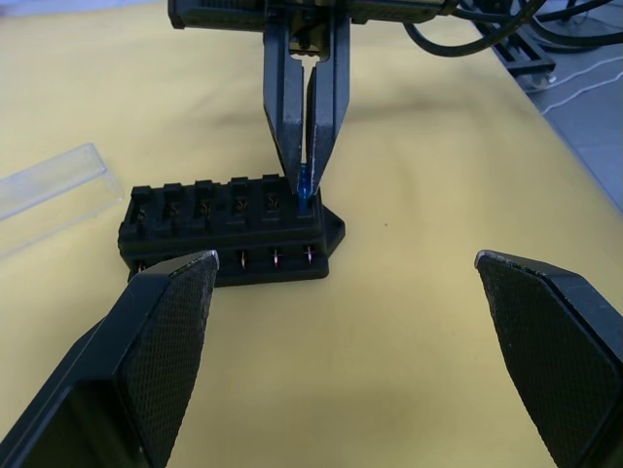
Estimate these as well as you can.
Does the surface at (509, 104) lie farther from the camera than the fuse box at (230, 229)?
yes
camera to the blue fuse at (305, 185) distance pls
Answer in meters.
0.156m
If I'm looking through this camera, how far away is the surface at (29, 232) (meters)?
0.204m
